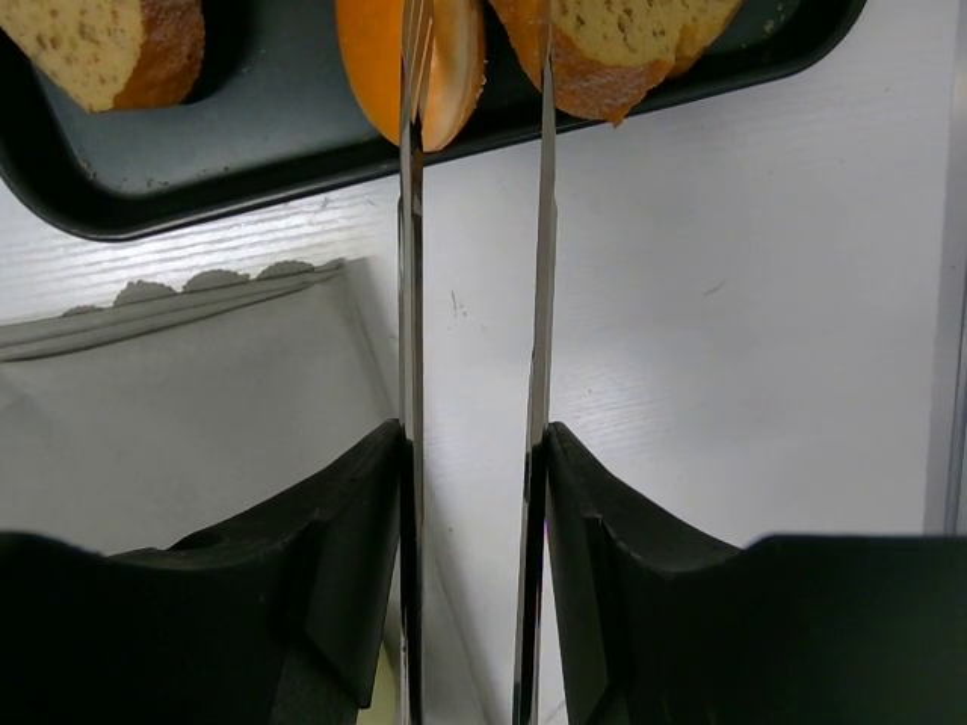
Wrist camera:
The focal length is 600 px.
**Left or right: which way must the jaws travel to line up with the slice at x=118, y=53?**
For the slice at x=118, y=53, it's left.

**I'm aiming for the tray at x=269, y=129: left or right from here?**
Confirmed: left.

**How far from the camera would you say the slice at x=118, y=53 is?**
Around 19.8 cm.

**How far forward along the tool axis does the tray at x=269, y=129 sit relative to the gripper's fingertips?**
That'd be 14.9 cm.

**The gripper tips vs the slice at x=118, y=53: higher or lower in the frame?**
The gripper tips are lower in the frame.

